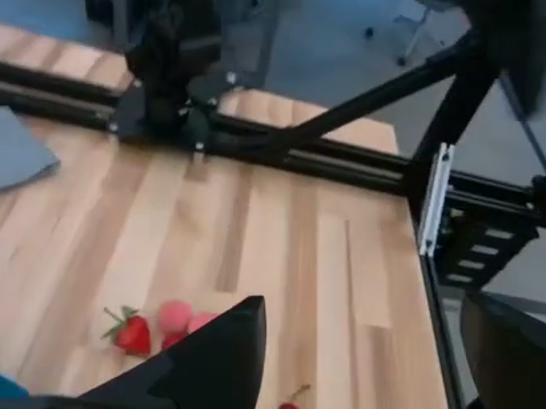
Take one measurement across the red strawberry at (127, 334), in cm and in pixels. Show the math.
True span ≈ 4.3 cm
Opposite edges: (127, 307), (127, 353)
Span in pixels = 353 - 307 = 46 px
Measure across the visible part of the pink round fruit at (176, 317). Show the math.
True span ≈ 3.0 cm
Opposite edges: (157, 317), (191, 317)
Span in pixels = 191 - 157 = 34 px
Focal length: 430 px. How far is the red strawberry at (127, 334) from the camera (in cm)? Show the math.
Distance from the camera = focal length · true span / span in pixels = 430 · 4.3 / 46 = 40.2 cm
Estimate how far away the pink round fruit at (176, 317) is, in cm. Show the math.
Distance from the camera = focal length · true span / span in pixels = 430 · 3.0 / 34 = 37.9 cm
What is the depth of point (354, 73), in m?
2.662
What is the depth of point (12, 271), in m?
0.405
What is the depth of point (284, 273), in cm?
49.6
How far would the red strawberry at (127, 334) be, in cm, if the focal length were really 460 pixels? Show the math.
Distance from the camera = focal length · true span / span in pixels = 460 · 4.3 / 46 = 43.0 cm
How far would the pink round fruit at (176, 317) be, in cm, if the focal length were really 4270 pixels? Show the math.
Distance from the camera = focal length · true span / span in pixels = 4270 · 3.0 / 34 = 376.8 cm
